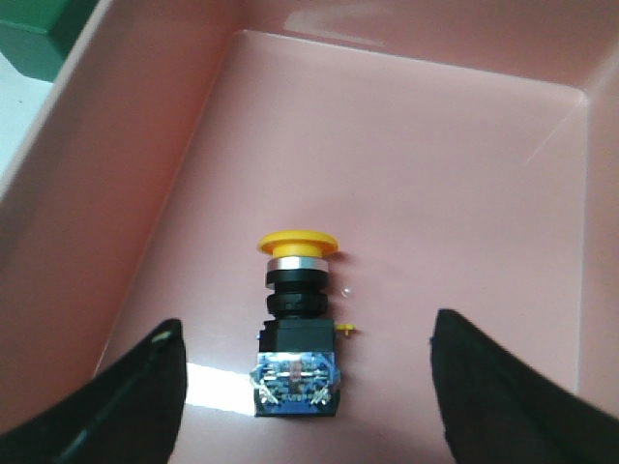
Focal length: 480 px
Distance of the button at pixel (295, 323) from the lens? Use a full sentence. Answer: In camera coordinates, the button at pixel (295, 323) has a depth of 8.2 in.
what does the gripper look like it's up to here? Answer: probably picking a part from a bin
How far is pixel (591, 80) away from the button at pixel (295, 323)? Use a full sentence. Answer: A straight line from pixel (591, 80) to the button at pixel (295, 323) would be 8.4 in long.
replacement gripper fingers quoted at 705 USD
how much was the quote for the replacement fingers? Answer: 705 USD
In terms of distance to the camera, which is greater: pixel (30, 289) or pixel (591, 80)? Use a full sentence. Answer: Of pixel (30, 289) and pixel (591, 80), the one farther from the camera is pixel (591, 80).
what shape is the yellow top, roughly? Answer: round, like a mushroom cap
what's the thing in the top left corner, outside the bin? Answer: a green block-like object
